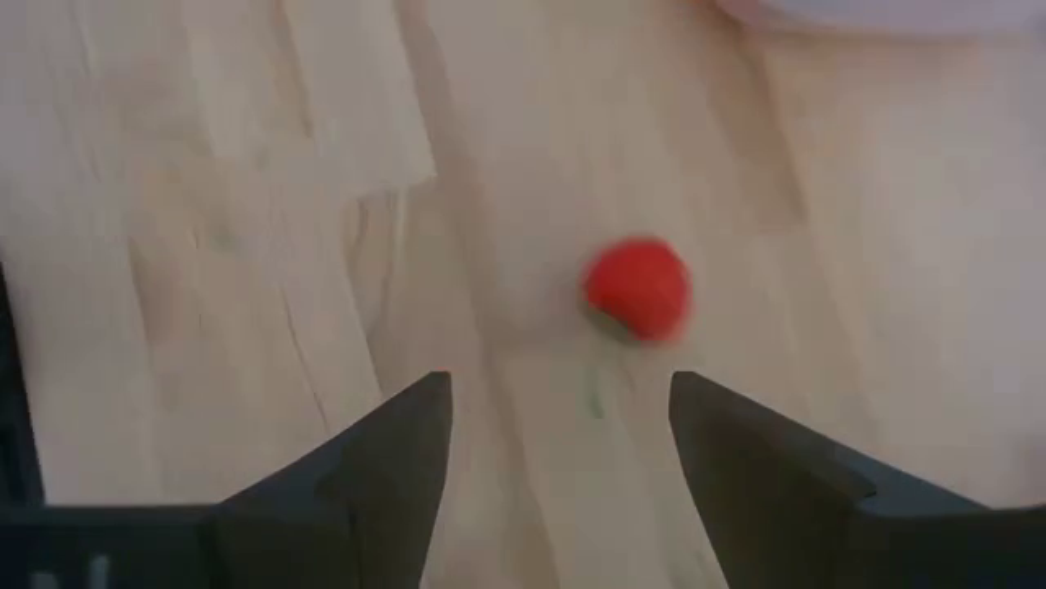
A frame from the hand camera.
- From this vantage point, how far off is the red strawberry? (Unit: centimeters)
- 18 centimetres.
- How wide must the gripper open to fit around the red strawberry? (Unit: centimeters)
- 4 centimetres.
